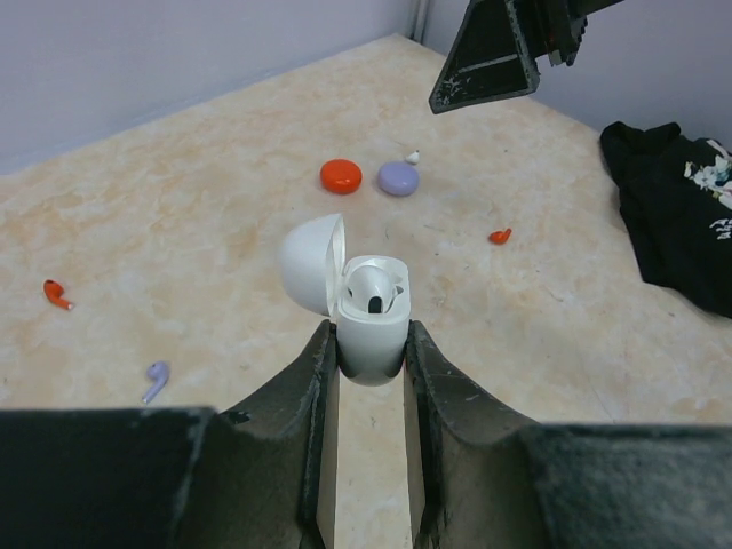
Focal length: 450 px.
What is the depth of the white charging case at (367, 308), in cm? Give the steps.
Real size ~ 4.7 cm
Opposite edges: (306, 223), (402, 358)
Apparent size = sqrt((402 - 306)**2 + (358 - 223)**2) = 166 px
Depth = focal length * real size / apparent size = 450 * 4.7 / 166 = 12.7 cm
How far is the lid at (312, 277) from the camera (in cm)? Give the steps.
Real size ~ 2.6 cm
Opposite edges: (312, 221), (312, 310)
Apparent size = 310 - 221 = 89 px
Depth = focal length * real size / apparent size = 450 * 2.6 / 89 = 13.1 cm
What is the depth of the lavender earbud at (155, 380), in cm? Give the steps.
Real size ~ 2.8 cm
Opposite edges: (153, 397), (159, 361)
Apparent size = sqrt((159 - 153)**2 + (397 - 361)**2) = 36 px
Depth = focal length * real size / apparent size = 450 * 2.8 / 36 = 35.0 cm
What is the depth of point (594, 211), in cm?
55.3
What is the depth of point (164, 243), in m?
0.443
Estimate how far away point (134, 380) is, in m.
0.350
